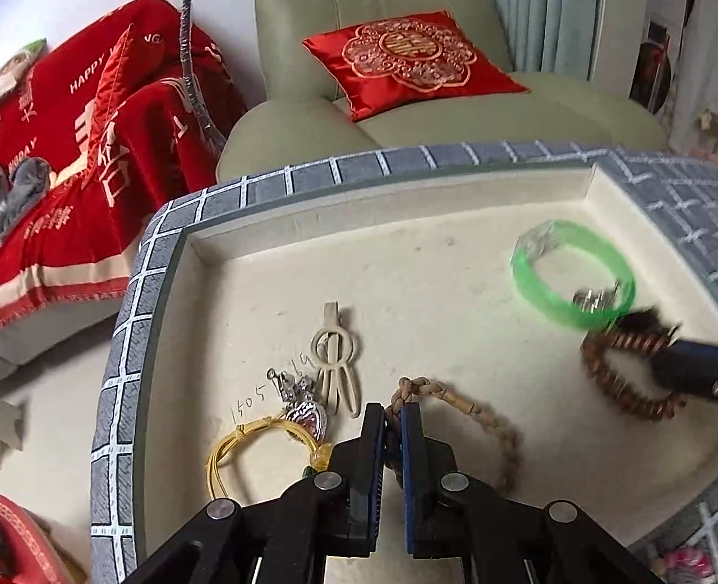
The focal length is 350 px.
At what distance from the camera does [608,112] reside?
0.556 metres

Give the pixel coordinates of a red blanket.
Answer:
[72,137]

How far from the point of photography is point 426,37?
663 mm

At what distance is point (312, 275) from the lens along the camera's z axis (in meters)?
0.196

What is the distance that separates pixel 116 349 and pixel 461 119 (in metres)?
0.613

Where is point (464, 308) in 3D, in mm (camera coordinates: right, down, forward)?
(52, 8, 167)

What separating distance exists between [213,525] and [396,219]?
193 mm

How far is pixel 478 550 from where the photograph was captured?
0.051 metres

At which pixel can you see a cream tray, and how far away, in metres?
[448,210], 0.217 metres

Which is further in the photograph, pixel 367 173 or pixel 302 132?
pixel 302 132

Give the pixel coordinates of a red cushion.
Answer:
[414,62]

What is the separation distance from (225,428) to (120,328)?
0.384ft

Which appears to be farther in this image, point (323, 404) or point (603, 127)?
point (603, 127)

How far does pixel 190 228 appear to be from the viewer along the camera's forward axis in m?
0.197

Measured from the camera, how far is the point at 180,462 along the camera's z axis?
125 mm

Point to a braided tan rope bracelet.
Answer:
(496, 429)

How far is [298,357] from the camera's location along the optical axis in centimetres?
16.1

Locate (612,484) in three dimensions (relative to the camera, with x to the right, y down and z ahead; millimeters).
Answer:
(104, 78, 98)

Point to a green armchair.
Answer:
[392, 81]

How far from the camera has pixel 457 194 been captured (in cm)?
20.9

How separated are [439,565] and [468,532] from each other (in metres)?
0.061

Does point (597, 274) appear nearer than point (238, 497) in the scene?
No

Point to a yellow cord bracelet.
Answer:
(249, 441)
